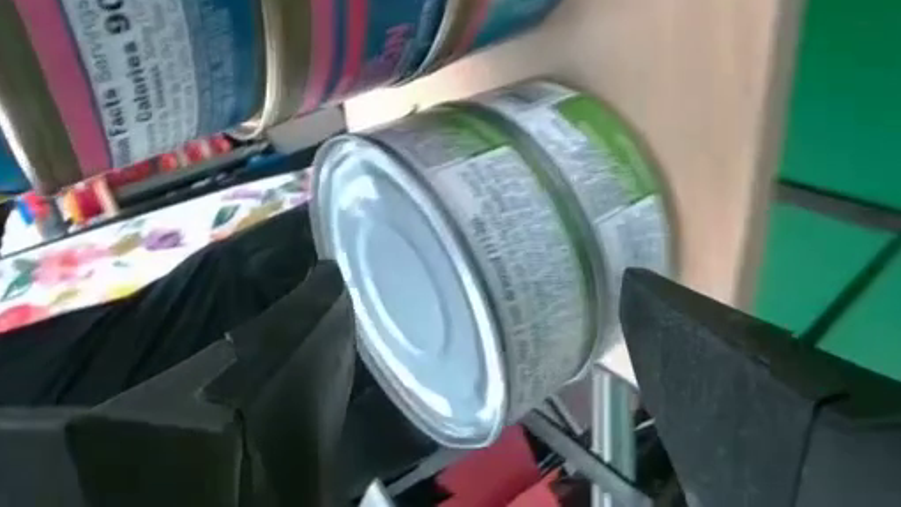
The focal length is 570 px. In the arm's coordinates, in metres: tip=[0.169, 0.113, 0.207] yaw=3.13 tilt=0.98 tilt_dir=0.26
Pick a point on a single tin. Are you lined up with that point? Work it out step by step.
Single tin: at (483, 278)
Going straight down, the gripper lands at: (684, 192)
Error right in the picture ≈ -0.008 m
Error up in the picture ≈ -0.006 m
Picture right, in the arm's axes = (cos(yaw), sin(yaw)) = (cos(3.13), sin(3.13)) = (-1.000, 0.012)
Picture up, in the arm's axes = (-sin(yaw), cos(yaw)) = (-0.012, -1.000)
Move = error right × picture right + error up × picture up = -0.008 × (-1.000, 0.012) + (-0.006) × (-0.012, -1.000) = (0.008, 0.006) m
Goal = tip + move = (0.169, 0.113) + (0.008, 0.006) = (0.177, 0.119) m
Length of the move = √(0.008² + 0.006²) = 0.010 m
Lined up (within 0.02 m)? 0.010 < 0.02, so yes
